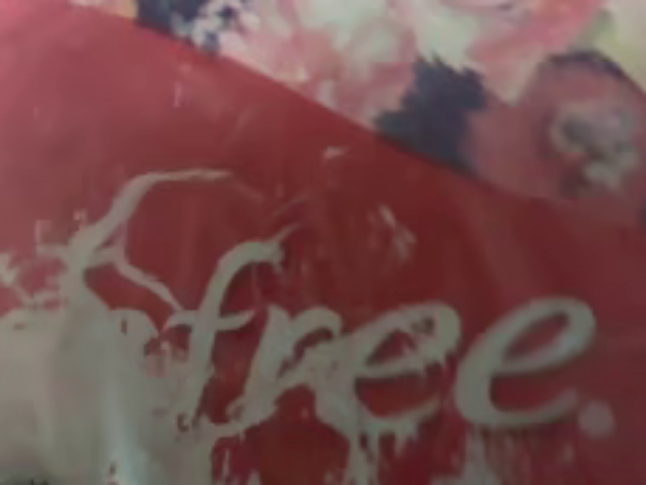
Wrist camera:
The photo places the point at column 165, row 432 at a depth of 7.9 cm.
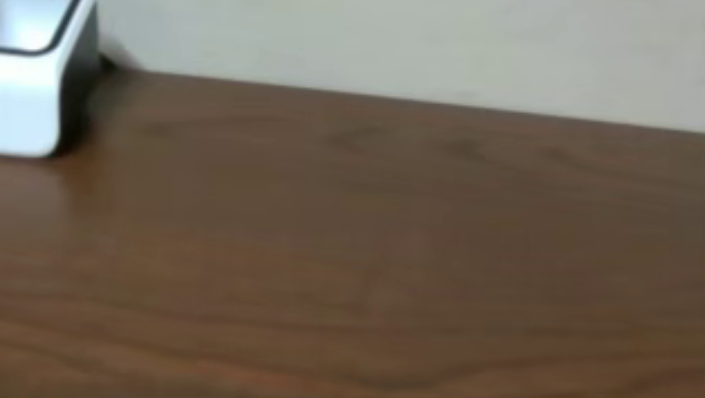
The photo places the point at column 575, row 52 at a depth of 57.4 cm.
